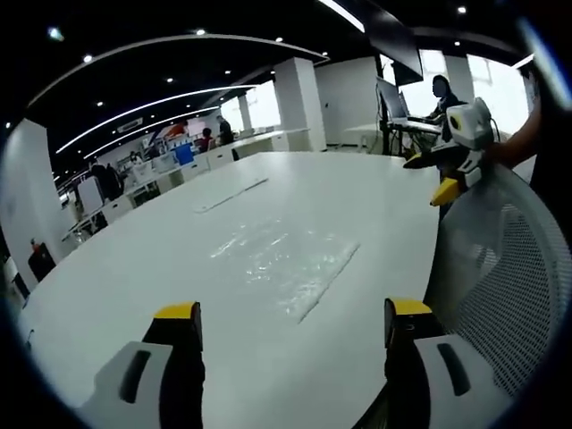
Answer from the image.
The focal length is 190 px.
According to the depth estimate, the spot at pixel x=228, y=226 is 43.7 centimeters from the camera.
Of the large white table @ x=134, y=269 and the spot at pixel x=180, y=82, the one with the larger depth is the spot at pixel x=180, y=82.
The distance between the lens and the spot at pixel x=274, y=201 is 51.8 centimeters.
